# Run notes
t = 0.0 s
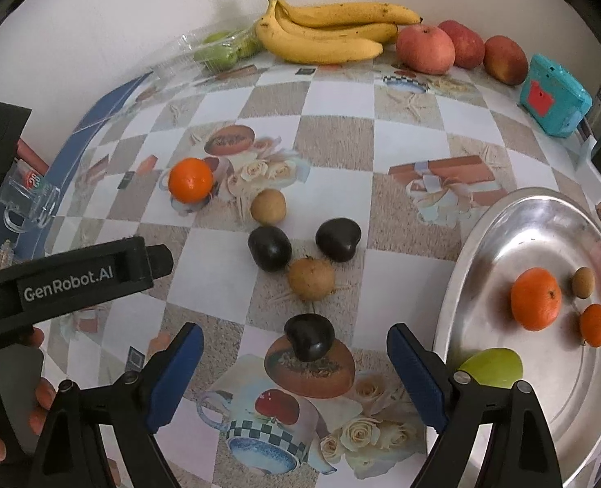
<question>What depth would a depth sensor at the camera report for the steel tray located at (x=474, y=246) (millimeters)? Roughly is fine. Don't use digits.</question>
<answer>One hundred ten millimetres.</answer>
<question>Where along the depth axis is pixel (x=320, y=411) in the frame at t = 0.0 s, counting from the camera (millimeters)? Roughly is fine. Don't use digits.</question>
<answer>One hundred nineteen millimetres.</answer>
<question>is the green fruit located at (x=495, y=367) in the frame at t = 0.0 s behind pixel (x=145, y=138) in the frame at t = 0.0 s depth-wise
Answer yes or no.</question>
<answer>No.</answer>
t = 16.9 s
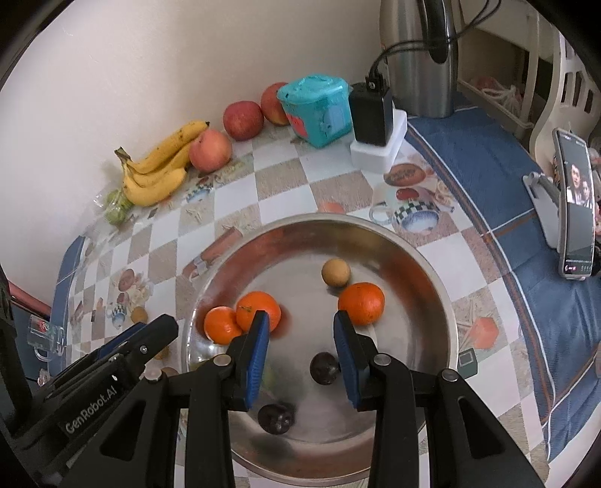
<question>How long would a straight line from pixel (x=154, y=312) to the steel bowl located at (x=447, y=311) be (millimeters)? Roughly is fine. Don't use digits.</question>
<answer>Three hundred twenty-six millimetres.</answer>
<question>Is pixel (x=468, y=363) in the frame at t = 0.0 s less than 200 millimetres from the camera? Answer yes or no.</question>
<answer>Yes.</answer>
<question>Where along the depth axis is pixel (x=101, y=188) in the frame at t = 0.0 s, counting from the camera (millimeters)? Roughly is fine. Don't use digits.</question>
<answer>Two hundred forty millimetres.</answer>
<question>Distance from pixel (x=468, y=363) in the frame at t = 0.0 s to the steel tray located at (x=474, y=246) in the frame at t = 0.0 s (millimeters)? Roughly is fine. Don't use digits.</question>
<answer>Sixty-two millimetres.</answer>
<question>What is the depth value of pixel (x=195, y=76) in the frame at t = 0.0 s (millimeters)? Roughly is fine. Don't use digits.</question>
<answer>Three hundred seven millimetres.</answer>
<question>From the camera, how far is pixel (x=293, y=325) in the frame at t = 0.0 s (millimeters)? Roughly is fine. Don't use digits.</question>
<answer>One hundred twenty-seven millimetres.</answer>
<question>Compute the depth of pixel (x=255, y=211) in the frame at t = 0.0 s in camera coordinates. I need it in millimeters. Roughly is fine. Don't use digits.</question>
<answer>One hundred fifty-nine millimetres.</answer>
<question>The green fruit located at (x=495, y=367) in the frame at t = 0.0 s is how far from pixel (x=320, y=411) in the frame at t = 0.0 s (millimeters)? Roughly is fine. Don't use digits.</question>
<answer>Ninety-nine millimetres.</answer>
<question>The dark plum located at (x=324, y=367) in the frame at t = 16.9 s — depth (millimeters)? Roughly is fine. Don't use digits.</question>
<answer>One hundred fifty-eight millimetres.</answer>
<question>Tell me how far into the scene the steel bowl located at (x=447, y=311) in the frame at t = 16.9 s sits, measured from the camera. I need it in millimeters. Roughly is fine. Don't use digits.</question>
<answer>One hundred thirty-nine millimetres.</answer>
